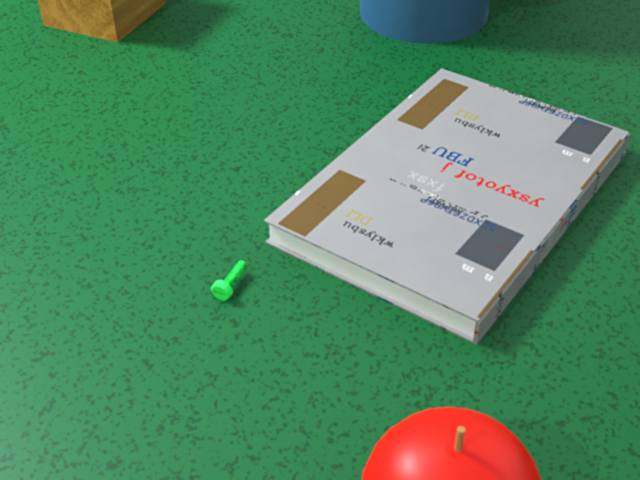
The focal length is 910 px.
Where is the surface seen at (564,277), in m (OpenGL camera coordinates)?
(0.116, -0.018, -0.431)

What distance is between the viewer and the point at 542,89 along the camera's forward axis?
1.820 ft

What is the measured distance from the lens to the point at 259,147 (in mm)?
513

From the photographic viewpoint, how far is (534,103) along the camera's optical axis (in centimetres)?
51.7

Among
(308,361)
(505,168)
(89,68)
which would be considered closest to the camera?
(308,361)

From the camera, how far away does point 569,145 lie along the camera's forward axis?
48.6 centimetres

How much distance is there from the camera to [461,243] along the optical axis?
1.404 feet

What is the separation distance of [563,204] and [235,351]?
178 millimetres

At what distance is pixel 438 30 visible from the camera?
23.32 inches

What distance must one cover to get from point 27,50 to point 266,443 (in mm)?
356

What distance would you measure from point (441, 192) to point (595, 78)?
17.1 cm

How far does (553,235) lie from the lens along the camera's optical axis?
43.9cm

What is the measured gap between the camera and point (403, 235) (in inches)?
17.03

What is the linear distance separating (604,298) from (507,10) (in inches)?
11.09

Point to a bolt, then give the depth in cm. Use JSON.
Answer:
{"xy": [225, 285], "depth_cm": 41.7}

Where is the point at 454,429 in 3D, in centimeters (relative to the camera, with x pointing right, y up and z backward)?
(4.4, -6.2, -29.7)

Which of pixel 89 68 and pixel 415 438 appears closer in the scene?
pixel 415 438

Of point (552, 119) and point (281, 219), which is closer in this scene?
point (281, 219)
